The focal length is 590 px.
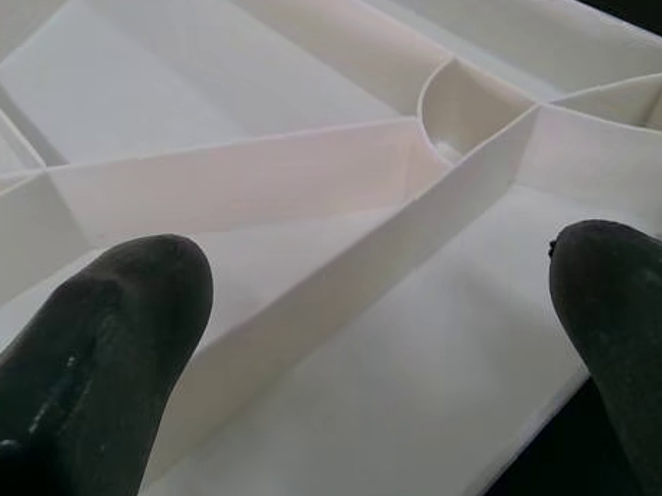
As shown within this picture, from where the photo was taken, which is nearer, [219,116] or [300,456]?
[300,456]

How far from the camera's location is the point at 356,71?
22.6cm

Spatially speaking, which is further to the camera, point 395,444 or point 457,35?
point 457,35

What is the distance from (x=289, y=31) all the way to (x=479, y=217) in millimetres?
120

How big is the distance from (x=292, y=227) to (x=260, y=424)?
62mm

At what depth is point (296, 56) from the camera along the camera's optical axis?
23.8cm

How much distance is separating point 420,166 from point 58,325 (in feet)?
0.446

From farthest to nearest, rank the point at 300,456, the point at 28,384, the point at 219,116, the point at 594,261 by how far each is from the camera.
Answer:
1. the point at 219,116
2. the point at 300,456
3. the point at 594,261
4. the point at 28,384

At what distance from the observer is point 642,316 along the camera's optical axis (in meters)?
0.078

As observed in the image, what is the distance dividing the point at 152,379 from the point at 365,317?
0.094 metres

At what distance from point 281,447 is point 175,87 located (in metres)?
0.149

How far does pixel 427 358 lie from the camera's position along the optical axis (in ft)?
0.533

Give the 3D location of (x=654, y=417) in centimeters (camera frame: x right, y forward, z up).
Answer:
(4.2, 7.7, -2.2)

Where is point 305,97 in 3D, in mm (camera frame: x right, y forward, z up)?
(-10, 224, 58)

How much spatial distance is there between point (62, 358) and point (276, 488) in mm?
94

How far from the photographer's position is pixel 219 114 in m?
0.221

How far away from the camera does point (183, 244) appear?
99 mm

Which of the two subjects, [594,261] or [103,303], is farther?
[594,261]

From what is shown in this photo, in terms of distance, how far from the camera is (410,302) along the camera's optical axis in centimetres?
17.2

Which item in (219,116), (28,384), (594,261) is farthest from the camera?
(219,116)

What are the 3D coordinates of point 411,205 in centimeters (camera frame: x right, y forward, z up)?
(2.2, 16.0, 1.2)

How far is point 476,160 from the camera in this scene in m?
0.163

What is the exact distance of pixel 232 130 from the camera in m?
0.216
